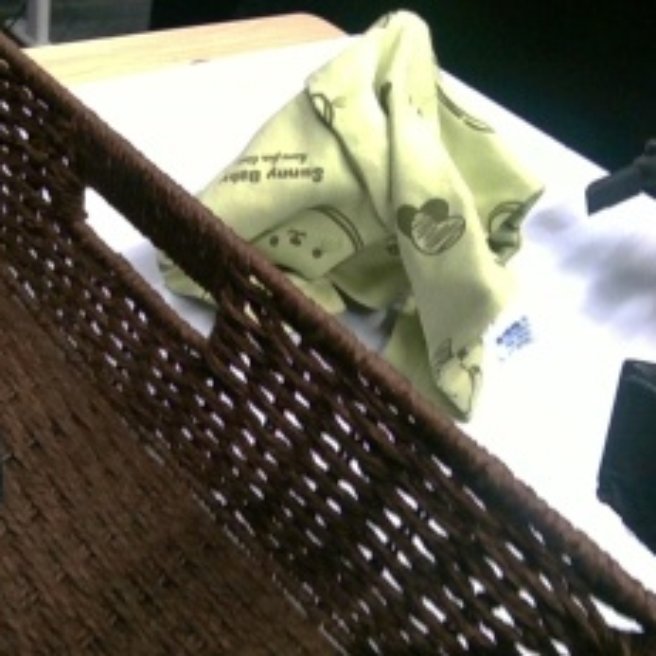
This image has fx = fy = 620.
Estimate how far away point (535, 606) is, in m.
0.16
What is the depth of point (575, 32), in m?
0.99
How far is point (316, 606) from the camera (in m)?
0.23
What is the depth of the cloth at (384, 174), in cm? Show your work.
Actual span ≈ 13.7 cm
Endpoints: (297, 98), (513, 286)
Span in the image = √((513 - 297)² + (286 - 98)²) = 286 px
Distance = focal length · actual span / span in the image = 620 · 13.7 / 286 = 29.7 cm
